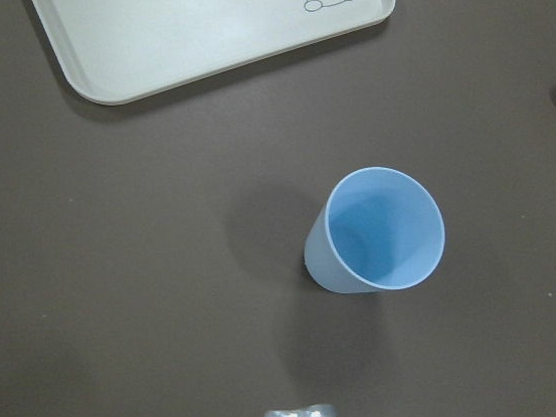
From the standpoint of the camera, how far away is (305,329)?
0.334m

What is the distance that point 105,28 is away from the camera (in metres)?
0.376

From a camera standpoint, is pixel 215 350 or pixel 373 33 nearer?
pixel 215 350

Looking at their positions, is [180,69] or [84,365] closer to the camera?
[84,365]

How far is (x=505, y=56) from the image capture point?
46.8 cm

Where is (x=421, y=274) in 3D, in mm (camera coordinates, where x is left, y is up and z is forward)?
(-86, -40, 280)

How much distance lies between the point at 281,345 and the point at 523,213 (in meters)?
0.244

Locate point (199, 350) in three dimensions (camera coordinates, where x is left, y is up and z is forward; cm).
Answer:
(5.3, -9.6, 31.3)

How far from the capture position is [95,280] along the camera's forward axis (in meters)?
0.313

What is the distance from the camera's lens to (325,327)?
0.338 metres

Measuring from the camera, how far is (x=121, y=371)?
0.298m

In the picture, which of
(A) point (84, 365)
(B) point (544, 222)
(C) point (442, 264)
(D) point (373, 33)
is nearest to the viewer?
(A) point (84, 365)

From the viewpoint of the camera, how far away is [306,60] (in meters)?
0.412

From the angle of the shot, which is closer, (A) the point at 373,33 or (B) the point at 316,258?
(B) the point at 316,258

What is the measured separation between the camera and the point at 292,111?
39.2 cm

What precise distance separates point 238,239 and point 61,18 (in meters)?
0.227

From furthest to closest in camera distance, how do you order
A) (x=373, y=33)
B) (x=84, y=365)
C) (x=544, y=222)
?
(x=373, y=33)
(x=544, y=222)
(x=84, y=365)

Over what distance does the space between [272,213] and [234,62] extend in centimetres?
13.2

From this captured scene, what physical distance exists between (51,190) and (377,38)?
312 mm

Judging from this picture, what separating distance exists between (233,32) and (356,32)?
0.116 m

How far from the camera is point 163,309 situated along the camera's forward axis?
0.317 m

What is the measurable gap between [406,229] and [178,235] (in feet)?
0.525

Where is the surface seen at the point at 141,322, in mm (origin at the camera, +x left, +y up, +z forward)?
(92, -76, 311)
